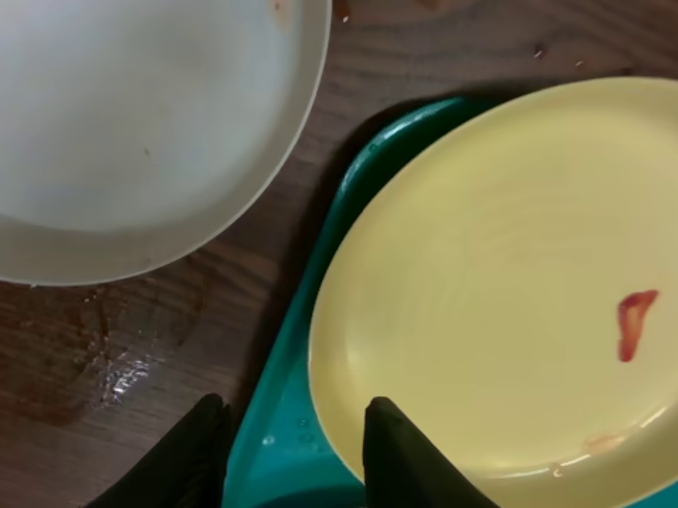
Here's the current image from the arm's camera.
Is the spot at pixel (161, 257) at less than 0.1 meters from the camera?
No

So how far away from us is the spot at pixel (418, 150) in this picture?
17.5 centimeters

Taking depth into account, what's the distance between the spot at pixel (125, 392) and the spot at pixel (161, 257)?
7.0 centimeters

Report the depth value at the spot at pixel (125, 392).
18.9 centimeters

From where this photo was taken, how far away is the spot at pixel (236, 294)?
18.5 centimeters

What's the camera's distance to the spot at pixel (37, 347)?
17.8 centimeters

